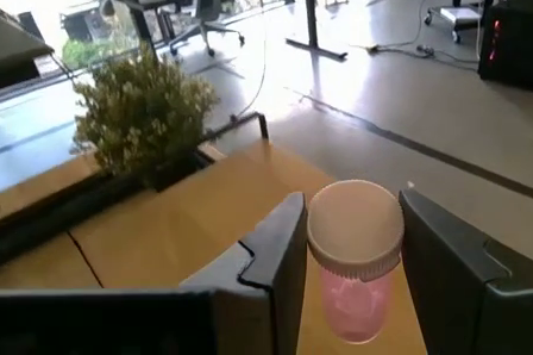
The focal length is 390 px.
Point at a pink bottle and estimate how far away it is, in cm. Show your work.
Location: (355, 228)
Endpoints: (318, 261), (399, 261)
Span in the image = 399 - 318 = 81 px
Physical span ≈ 2.0 cm
Depth = focal length · physical span / span in the image = 390 · 2.0 / 81 = 9.6 cm
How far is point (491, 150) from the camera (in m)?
1.96
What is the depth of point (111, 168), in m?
0.47
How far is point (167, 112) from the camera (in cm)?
47.0
